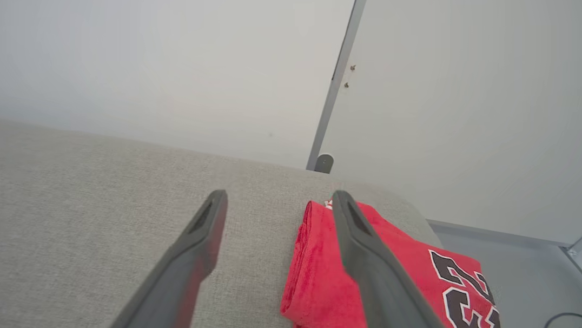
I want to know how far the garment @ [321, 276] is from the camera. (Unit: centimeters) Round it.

Roughly 24 centimeters from the viewpoint.

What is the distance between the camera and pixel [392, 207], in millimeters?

It's 415 millimeters away.

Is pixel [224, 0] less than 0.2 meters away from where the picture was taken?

No

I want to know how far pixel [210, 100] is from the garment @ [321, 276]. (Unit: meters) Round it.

approx 0.43 meters

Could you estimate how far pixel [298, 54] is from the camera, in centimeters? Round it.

The depth is 50 centimeters.

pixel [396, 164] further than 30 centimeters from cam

Yes

